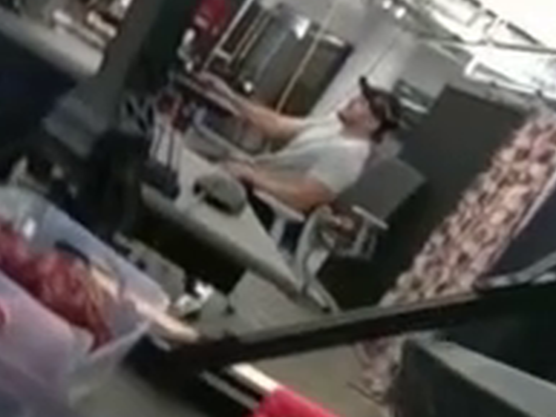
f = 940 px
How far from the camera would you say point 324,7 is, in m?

Depth: 4.735 metres.

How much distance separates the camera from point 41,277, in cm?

Point 41,277 sits about 54.7 centimetres away.

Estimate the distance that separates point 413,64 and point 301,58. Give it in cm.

Estimated: 52.8 centimetres.

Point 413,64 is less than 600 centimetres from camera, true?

Yes

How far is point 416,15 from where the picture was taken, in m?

Its depth is about 4.753 metres.

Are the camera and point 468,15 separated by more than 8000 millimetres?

No

